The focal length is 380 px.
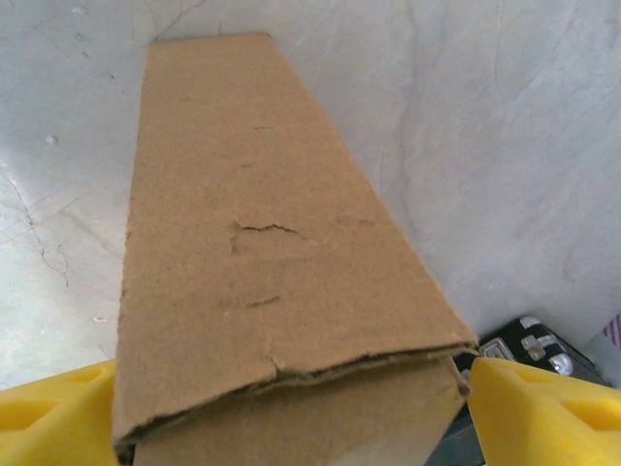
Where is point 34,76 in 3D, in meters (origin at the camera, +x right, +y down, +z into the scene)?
(-0.113, -0.066, 0.157)

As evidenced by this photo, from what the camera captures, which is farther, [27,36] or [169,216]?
[27,36]

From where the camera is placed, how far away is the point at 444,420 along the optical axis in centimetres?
6.5

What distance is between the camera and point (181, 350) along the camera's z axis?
5.5 centimetres

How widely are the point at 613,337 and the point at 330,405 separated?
22.00 inches

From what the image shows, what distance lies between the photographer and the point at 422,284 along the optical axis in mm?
64

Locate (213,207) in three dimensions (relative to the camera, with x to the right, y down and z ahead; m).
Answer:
(-0.019, -0.006, 0.079)

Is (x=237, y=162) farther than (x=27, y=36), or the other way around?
(x=27, y=36)

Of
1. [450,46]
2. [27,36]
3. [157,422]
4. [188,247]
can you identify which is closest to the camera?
[157,422]

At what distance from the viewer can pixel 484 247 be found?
0.303 m

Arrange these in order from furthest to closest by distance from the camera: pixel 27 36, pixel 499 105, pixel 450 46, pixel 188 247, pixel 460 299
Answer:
pixel 460 299 > pixel 499 105 > pixel 450 46 > pixel 27 36 > pixel 188 247

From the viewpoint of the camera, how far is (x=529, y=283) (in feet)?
1.165

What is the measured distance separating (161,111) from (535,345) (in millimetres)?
394

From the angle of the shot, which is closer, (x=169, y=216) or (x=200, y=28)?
(x=169, y=216)

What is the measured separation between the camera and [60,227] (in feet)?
0.682

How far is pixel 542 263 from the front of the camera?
33.7 centimetres

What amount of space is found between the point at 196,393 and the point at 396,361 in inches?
1.13

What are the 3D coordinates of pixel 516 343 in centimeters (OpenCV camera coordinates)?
(21.1, 10.9, 37.7)

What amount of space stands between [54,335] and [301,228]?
0.267 meters

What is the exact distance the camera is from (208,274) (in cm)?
6.5

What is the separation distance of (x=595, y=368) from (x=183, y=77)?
56.0 centimetres

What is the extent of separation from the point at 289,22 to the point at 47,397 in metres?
0.160

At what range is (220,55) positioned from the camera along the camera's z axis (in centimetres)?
14.3
